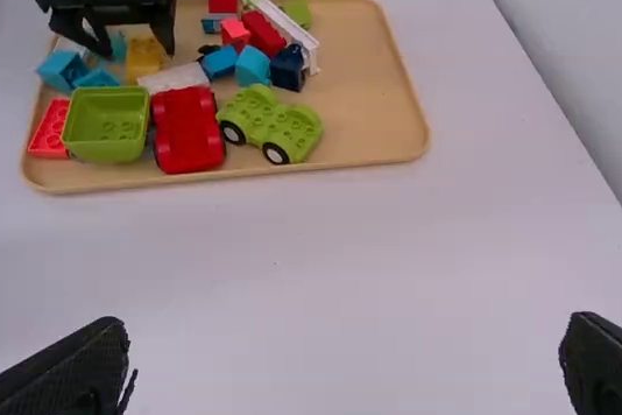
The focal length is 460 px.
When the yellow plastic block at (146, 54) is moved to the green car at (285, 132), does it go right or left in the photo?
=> right
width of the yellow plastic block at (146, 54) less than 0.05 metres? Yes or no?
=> yes
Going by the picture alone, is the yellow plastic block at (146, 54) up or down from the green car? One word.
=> up
